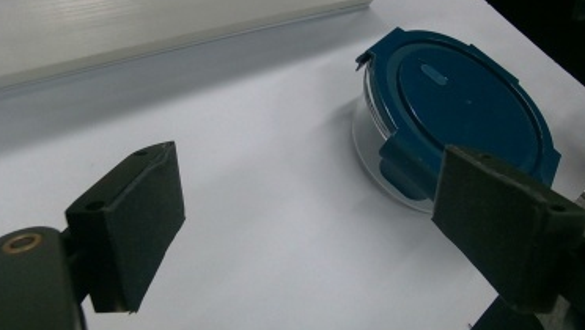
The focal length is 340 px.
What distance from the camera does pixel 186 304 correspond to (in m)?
0.186

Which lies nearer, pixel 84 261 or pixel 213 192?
pixel 84 261

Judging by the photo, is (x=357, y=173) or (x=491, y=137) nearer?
(x=491, y=137)

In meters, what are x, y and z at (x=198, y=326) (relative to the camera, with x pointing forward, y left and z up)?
(0.183, 0.051, -0.088)

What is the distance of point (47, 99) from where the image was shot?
0.726ft

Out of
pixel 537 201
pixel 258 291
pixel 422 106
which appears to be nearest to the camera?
pixel 537 201

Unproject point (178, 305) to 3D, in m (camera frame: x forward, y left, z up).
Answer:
(0.185, 0.063, -0.078)

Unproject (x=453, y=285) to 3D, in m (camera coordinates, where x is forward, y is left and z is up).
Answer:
(0.247, -0.117, -0.087)

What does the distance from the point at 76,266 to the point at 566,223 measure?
102mm

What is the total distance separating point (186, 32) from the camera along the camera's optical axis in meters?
0.271

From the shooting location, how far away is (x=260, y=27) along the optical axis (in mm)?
317

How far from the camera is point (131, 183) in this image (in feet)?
0.259

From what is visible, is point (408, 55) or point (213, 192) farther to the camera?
point (408, 55)

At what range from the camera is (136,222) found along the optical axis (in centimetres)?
7.8

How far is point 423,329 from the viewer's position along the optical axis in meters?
0.222

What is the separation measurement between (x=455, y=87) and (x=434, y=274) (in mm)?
136

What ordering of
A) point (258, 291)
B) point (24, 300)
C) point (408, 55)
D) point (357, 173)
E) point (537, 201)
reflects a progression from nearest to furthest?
point (24, 300) → point (537, 201) → point (258, 291) → point (408, 55) → point (357, 173)

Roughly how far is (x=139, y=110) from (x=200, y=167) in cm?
6.1

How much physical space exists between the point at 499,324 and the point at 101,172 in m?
0.287

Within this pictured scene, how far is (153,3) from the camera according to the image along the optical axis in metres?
0.275

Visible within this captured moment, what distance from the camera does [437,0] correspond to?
464mm

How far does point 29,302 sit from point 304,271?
0.585 ft

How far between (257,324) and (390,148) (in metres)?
0.130
